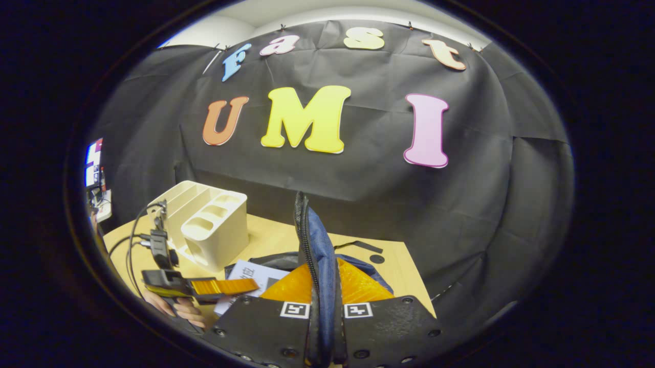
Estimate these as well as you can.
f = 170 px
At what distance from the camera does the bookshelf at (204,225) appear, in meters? about 0.364 meters
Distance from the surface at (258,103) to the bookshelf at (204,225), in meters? about 0.618 meters
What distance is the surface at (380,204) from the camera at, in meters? about 0.583 meters
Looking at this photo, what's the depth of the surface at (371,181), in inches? about 22.0 inches
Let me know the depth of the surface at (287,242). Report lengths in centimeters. about 57.9 centimeters
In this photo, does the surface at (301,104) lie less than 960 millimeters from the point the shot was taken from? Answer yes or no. yes
